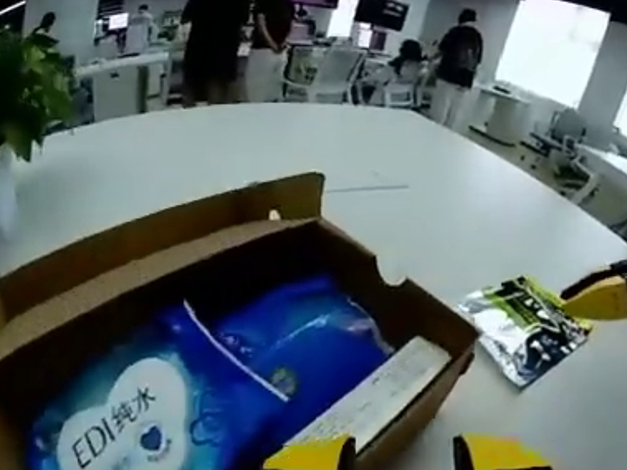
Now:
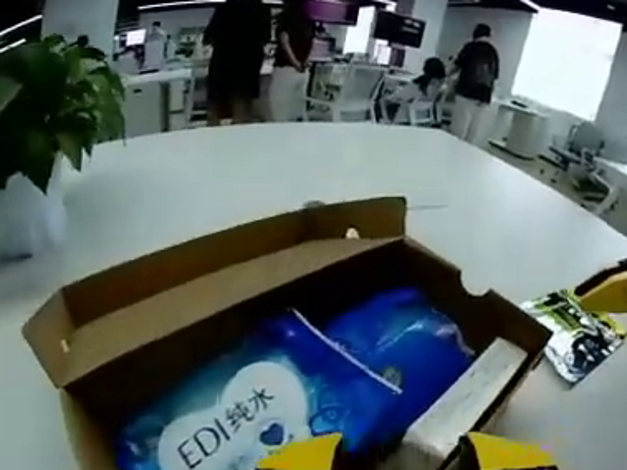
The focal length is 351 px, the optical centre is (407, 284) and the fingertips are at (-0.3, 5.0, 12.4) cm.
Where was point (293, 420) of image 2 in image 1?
[172, 424]
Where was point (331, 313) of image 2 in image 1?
[233, 303]
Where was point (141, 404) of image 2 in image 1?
[47, 398]
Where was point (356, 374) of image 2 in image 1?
[240, 377]
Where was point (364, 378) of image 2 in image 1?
[248, 381]
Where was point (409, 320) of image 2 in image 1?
[312, 314]
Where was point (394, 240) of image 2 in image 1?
[307, 222]
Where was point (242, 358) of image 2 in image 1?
[132, 353]
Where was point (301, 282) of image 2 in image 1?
[194, 269]
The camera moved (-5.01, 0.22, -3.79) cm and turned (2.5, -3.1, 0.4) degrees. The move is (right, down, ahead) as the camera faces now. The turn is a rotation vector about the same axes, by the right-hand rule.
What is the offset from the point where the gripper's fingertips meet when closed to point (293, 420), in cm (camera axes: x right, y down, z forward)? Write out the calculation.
Match in image 1: (172, 424)
Lens distortion: too large to triangulate
Depth ≈ 18.7 cm
Right of the camera ≈ -6.7 cm
Down from the camera ≈ 8.0 cm
From the fingertips = (right, down, depth) - fingertips = (-6.7, 8.0, 18.7) - (-0.3, 5.0, 12.4) = (-6.4, 3.0, 6.3) cm
Would the fingertips close on that exact spot? no
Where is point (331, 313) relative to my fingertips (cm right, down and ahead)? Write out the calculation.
Match in image 1: (233, 303)
Lens distortion: too large to triangulate
Depth ≈ 26.7 cm
Right of the camera ≈ -5.9 cm
Down from the camera ≈ 2.3 cm
From the fingertips = (right, down, depth) - fingertips = (-5.9, 2.3, 26.7) - (-0.3, 5.0, 12.4) = (-5.6, -2.7, 14.3) cm
Would the fingertips close on that exact spot? no
